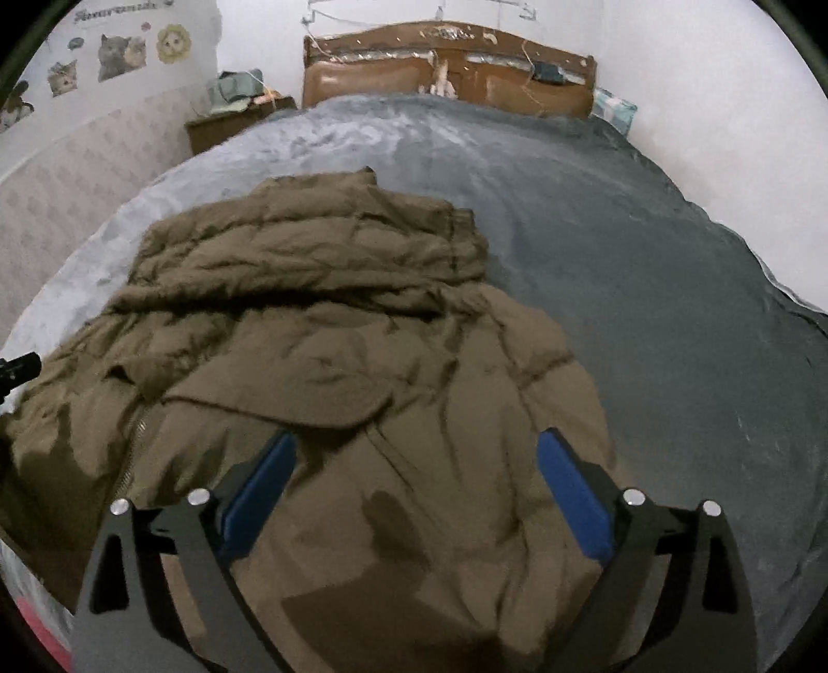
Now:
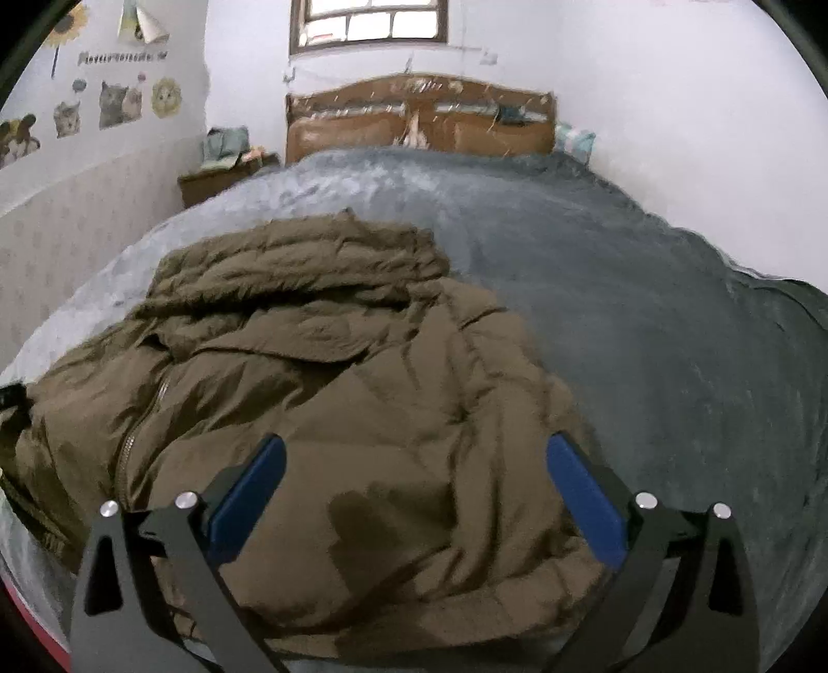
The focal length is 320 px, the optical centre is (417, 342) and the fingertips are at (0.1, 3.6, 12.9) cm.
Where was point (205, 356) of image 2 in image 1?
[179, 411]
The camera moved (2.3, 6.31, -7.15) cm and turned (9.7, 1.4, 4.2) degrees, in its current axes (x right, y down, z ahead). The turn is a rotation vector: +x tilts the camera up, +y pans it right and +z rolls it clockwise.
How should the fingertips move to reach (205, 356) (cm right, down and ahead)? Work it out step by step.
In image 1: (179, 411)
Lens distortion: too large to triangulate
Depth ≈ 20.5 cm
Right of the camera ≈ -16.2 cm
Down from the camera ≈ 1.1 cm
From the fingertips = (right, down, depth) - fingertips = (-16.2, 1.1, 20.5) - (0.1, 3.6, 12.9) = (-16.3, -2.5, 7.6) cm
If I closed now, would that point be between the fingertips? no
